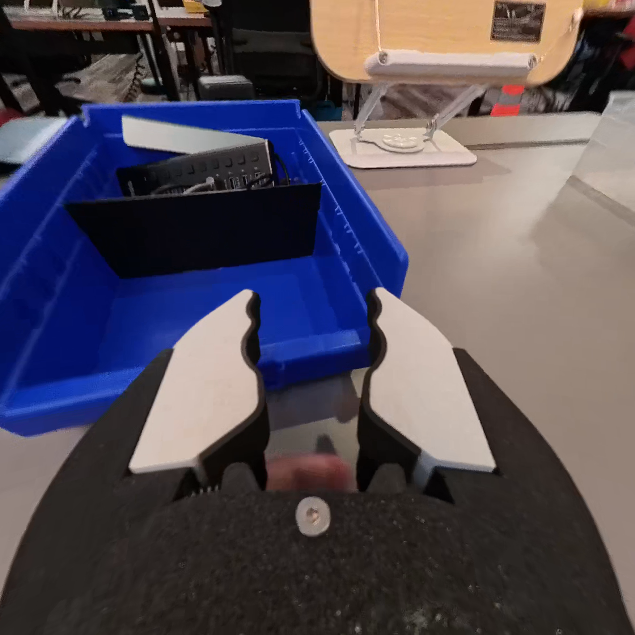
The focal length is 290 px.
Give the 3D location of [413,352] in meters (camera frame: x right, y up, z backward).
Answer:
(0.030, -0.011, -0.090)

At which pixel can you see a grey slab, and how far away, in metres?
(181, 139), 0.299 metres

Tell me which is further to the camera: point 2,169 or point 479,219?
point 2,169

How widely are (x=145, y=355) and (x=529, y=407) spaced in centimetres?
27.7

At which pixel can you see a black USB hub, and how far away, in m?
(195, 171), 0.288 m

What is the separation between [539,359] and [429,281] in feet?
0.356

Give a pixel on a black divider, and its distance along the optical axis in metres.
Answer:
(203, 229), 0.248 metres

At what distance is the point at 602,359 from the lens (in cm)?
22.9

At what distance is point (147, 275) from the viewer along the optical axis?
271 millimetres

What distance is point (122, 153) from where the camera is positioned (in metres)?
0.302

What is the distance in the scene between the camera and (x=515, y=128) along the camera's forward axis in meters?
0.587

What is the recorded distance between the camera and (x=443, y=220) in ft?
1.168

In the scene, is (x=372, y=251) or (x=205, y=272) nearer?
(x=372, y=251)

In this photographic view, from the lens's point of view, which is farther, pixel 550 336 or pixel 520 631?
pixel 550 336

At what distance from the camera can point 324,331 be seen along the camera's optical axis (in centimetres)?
23.7

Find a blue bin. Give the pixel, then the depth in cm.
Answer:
(365, 229), 18.2 cm

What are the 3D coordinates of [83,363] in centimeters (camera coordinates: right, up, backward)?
(-16.0, -3.1, -20.0)

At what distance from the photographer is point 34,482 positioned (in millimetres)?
167

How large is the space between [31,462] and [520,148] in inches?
29.52

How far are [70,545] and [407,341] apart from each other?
0.089 m

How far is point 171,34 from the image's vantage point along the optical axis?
70.60 inches
